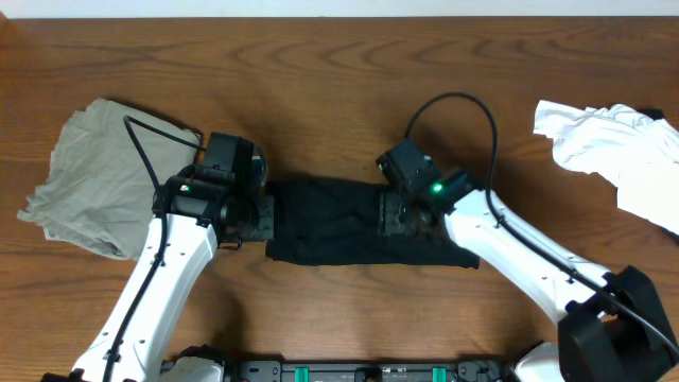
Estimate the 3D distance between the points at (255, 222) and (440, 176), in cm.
26.8
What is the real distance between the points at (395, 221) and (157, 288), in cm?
39.9
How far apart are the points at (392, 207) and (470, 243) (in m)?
0.219
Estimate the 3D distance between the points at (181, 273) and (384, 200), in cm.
38.6
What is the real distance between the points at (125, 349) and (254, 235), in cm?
29.4
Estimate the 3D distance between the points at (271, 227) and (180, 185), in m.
0.187
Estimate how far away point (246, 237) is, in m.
0.703
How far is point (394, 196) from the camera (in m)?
0.767
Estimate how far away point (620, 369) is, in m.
0.428
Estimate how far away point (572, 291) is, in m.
0.446
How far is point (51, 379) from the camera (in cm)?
40.3
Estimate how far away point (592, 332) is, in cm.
41.5
